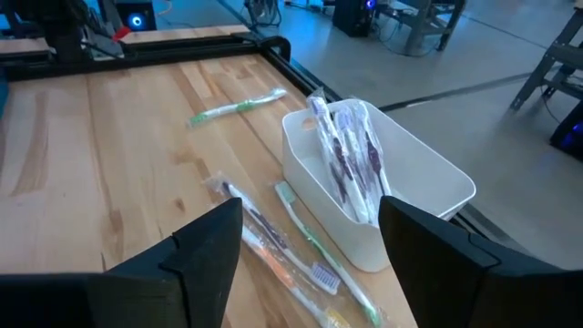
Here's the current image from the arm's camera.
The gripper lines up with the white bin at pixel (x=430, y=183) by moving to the right.
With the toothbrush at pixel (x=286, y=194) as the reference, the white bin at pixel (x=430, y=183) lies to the right in the picture.
